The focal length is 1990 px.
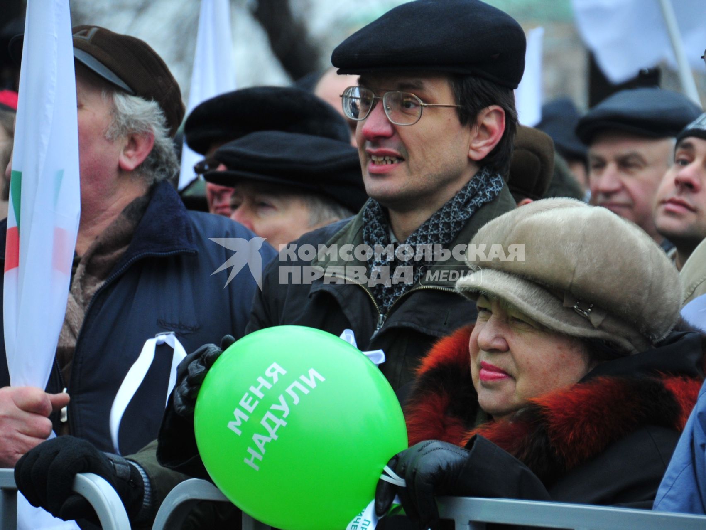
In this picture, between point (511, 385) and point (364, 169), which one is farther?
point (364, 169)

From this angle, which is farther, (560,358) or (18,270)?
(18,270)

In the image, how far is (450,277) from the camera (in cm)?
596

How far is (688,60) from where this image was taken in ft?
49.4

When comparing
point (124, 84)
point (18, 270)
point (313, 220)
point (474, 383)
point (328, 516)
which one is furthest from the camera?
point (313, 220)

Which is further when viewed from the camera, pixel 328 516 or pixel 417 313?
pixel 417 313

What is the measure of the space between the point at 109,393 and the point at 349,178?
2.58 meters

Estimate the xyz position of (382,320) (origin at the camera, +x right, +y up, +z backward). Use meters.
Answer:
(0.09, -0.17, -6.07)

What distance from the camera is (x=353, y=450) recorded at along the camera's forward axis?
4250 mm

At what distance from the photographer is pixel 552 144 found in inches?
357

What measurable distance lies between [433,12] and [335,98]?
610 centimetres

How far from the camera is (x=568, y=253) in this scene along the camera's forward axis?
4.81 meters

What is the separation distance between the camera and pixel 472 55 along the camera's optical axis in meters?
6.19

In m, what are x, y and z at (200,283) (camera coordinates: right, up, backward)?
(-0.55, -0.07, -7.23)

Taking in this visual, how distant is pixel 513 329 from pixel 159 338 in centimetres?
206

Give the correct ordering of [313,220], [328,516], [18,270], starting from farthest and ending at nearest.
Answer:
[313,220] → [18,270] → [328,516]

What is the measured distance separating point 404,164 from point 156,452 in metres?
1.38

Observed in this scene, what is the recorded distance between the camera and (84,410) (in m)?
6.70

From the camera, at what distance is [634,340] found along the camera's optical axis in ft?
16.1

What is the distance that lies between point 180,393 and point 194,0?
22.2m

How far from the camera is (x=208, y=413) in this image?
4.44 m

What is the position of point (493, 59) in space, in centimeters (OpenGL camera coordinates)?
(44, 65, -630)

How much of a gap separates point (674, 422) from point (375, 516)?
0.76 meters
